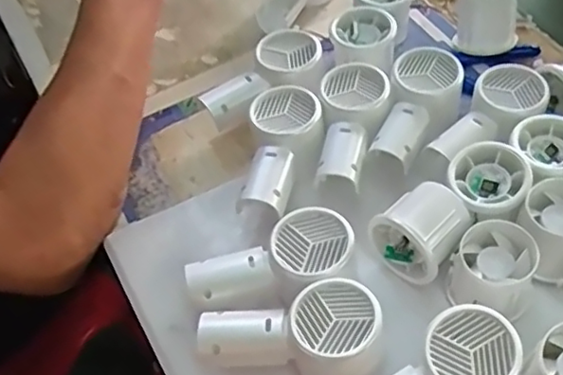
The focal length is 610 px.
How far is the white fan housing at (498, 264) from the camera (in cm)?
40.8
